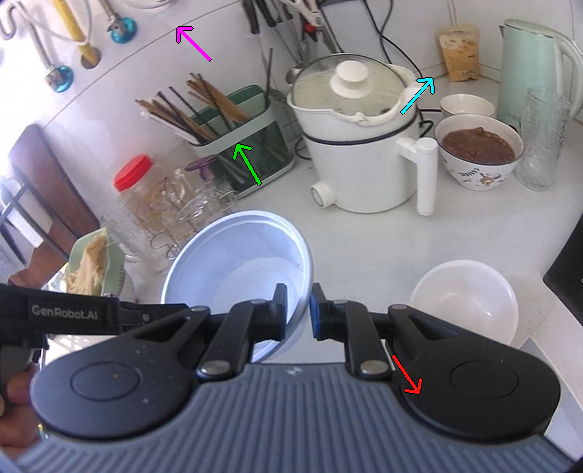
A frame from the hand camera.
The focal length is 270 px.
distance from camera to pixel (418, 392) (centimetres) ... 4.4
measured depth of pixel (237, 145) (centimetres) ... 46.1
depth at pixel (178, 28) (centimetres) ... 37.3
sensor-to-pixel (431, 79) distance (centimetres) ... 64.4
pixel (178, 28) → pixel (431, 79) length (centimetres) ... 68.5
